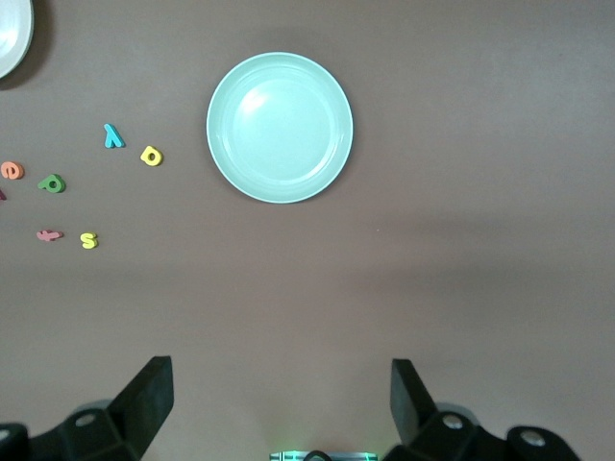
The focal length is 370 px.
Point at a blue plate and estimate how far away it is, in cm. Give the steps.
Location: (279, 115)
Endpoints: (279, 52), (279, 203)
Apparent size = 203 − 52 = 151 px
True size ≈ 20.1 cm
Depth = focal length × true size ÷ apparent size = 370 × 20.1 ÷ 151 = 49.3 cm
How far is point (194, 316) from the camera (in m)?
0.61
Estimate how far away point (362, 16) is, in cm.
49.3
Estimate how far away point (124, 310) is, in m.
0.60
